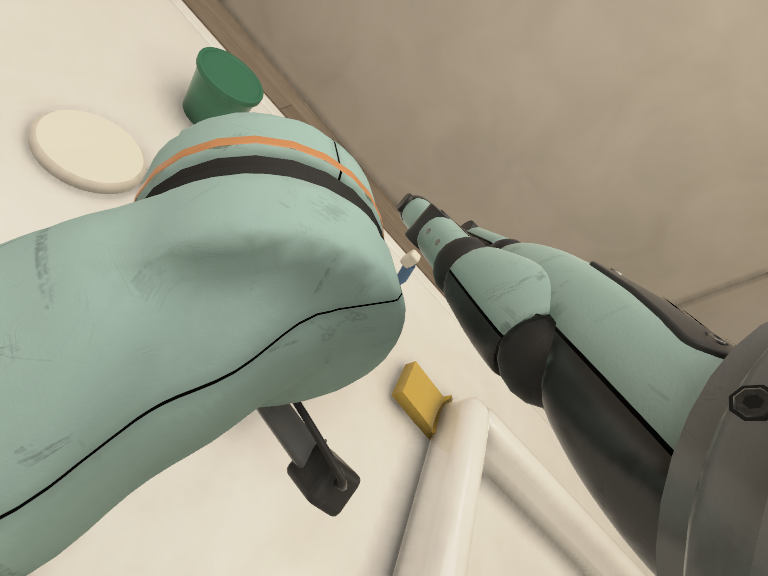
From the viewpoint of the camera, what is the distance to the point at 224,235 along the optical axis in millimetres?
76

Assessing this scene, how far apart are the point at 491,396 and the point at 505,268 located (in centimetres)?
77.2

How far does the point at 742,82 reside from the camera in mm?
1604

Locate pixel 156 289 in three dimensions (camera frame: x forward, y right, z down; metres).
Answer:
(0.078, -0.046, 0.000)

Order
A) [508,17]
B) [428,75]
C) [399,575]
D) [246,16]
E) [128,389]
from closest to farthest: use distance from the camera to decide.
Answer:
1. [128,389]
2. [399,575]
3. [508,17]
4. [428,75]
5. [246,16]

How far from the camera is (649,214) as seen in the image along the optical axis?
1997mm

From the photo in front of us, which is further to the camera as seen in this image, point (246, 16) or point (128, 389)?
point (246, 16)

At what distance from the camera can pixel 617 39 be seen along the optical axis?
1659 millimetres

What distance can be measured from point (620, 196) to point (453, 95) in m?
1.011

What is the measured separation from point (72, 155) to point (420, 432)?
0.576 meters

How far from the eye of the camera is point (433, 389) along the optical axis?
2.110 ft

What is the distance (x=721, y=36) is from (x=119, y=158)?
7.131 feet

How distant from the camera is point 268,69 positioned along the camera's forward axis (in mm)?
2157

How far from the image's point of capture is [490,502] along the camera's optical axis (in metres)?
0.653

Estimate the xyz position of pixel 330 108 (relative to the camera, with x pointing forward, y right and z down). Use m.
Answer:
(2.247, -0.312, -1.047)

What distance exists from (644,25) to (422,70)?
0.963 metres

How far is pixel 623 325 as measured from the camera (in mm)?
63

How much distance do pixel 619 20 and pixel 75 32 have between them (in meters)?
1.958

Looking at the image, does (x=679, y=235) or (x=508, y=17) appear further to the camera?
(x=679, y=235)

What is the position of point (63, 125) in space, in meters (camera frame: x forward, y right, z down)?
(0.422, -0.351, -0.178)

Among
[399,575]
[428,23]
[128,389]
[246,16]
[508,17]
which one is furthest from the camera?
[246,16]

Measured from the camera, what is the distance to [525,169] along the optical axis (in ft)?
6.814
